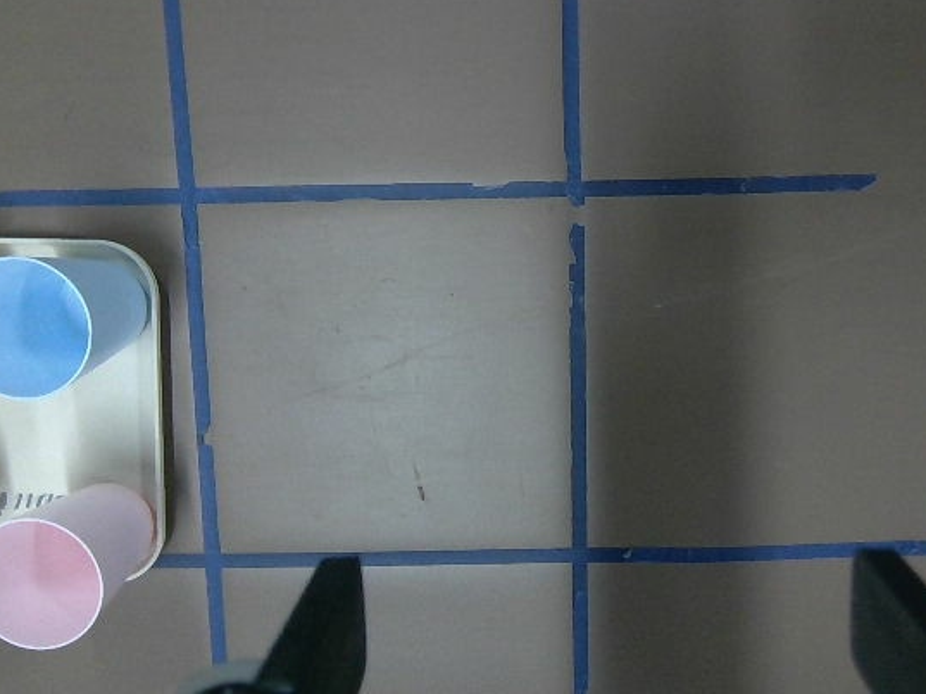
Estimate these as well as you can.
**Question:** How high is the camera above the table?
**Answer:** The camera is at 0.500 metres.

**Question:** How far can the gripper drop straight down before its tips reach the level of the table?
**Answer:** The tips are 0.348 metres up.

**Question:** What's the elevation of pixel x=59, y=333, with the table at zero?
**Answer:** It's 0.021 metres up.

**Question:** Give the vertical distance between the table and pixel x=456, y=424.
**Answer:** Its height is 0.000 metres.

